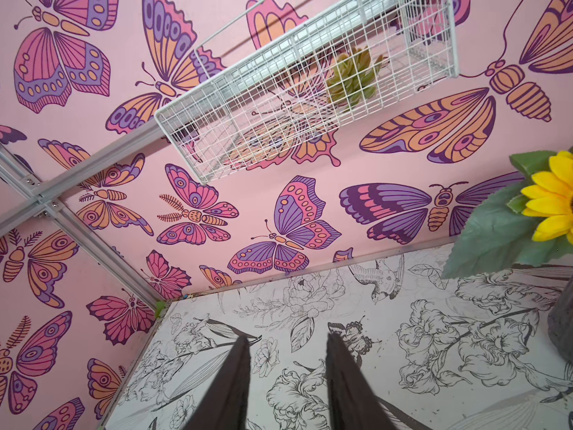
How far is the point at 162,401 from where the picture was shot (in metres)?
0.487

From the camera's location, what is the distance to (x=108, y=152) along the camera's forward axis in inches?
17.78

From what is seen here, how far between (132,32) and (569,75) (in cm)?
63.1

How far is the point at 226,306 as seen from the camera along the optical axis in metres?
0.606

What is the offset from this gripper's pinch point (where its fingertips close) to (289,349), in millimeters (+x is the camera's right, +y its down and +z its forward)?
(4, 181, 354)

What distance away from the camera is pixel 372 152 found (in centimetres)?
42.2

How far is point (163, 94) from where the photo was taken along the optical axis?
413 millimetres

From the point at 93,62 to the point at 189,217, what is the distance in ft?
1.008

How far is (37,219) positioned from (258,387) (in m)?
0.607

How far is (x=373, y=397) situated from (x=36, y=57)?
0.631 metres

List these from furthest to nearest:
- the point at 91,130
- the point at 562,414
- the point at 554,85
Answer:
the point at 91,130, the point at 554,85, the point at 562,414

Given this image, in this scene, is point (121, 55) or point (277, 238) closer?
point (121, 55)

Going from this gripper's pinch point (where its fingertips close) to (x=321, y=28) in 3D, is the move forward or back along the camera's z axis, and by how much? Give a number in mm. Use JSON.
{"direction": "forward", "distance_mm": 201}

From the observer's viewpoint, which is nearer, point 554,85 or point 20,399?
point 554,85

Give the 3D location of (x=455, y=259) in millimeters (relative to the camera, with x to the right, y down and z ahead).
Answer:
(163, 40, 233)

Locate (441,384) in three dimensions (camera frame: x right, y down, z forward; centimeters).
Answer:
(20.3, 20.8, 31.9)

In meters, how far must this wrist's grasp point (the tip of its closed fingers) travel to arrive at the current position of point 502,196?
0.229

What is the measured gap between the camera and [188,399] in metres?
0.466

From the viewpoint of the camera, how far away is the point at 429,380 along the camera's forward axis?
12.91 inches

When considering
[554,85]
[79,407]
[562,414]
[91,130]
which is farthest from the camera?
[79,407]

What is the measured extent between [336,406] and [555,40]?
1.598 feet

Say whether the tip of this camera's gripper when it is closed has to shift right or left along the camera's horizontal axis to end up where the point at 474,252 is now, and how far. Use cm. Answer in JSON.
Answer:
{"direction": "right", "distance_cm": 17.0}

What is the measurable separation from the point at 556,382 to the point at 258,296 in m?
0.484

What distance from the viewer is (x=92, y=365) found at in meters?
0.591

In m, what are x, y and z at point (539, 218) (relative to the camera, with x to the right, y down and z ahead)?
(0.194, 0.002, 0.184)

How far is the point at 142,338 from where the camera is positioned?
28.10 inches

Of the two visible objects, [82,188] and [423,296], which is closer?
[423,296]
